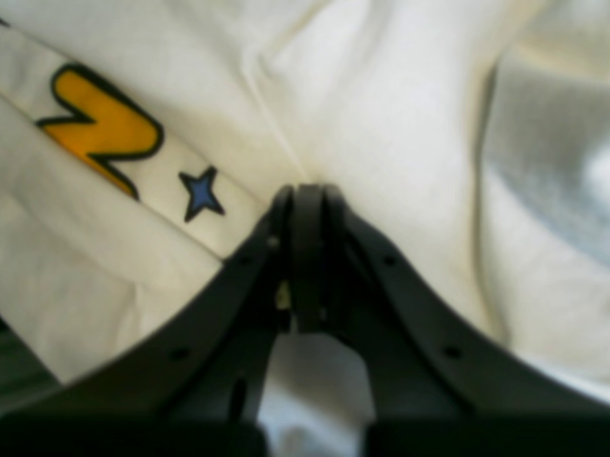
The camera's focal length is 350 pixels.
the shirt at x=387, y=127 distance from viewpoint ... 5.0 inches.
the blue star at x=199, y=191 depth estimate ... 5.8 inches.
the surface at x=351, y=26 compared to the yellow letter at x=103, y=136, nearer ... The surface at x=351, y=26.
the surface at x=404, y=70 camera depth ... 4.8 inches.
the surface at x=466, y=18 depth estimate ... 4.6 inches.
